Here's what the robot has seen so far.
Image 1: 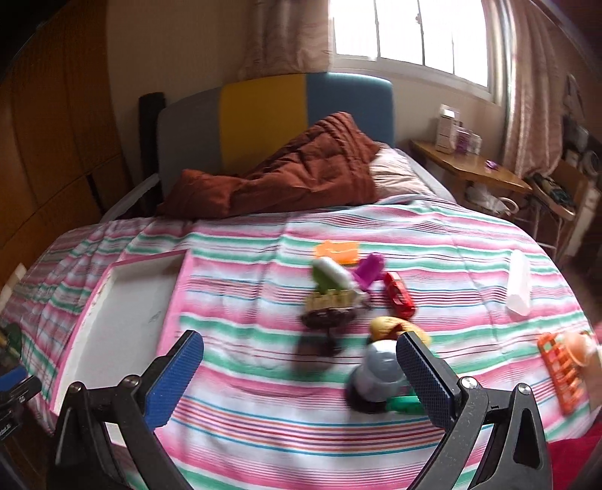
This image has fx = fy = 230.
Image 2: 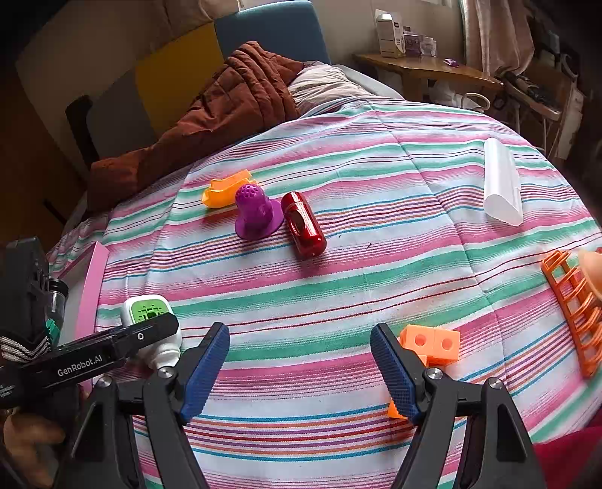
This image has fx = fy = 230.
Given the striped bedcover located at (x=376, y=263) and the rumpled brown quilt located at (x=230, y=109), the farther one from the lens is the rumpled brown quilt.
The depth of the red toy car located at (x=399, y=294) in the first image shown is 27.4 centimeters.
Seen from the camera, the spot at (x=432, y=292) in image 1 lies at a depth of 29.4 centimeters.
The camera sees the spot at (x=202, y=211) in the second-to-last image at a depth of 45.4 centimeters.
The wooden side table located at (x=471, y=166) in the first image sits 72.4 centimeters from the camera.
